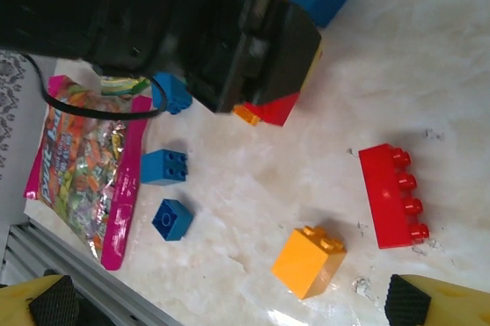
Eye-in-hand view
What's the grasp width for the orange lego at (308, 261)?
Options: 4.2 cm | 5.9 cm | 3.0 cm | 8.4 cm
4.2 cm
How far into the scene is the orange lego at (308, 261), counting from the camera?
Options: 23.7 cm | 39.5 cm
23.7 cm
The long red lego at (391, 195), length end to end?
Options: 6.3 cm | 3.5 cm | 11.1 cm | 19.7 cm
6.3 cm
